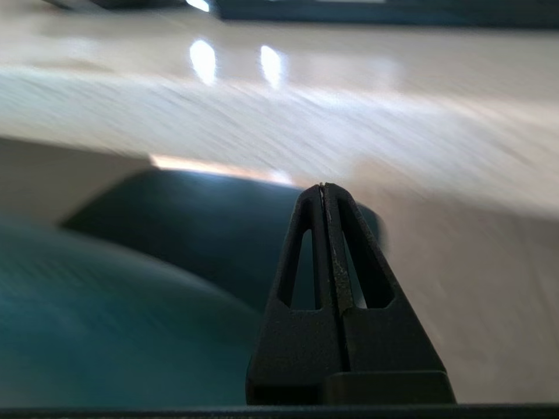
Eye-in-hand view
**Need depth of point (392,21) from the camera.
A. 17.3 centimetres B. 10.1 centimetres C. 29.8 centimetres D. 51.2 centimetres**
C. 29.8 centimetres

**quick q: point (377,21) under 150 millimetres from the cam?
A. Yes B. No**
B. No

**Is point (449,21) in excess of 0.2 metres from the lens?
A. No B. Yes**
B. Yes

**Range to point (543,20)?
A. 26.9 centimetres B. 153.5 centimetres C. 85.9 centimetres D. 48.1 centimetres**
A. 26.9 centimetres

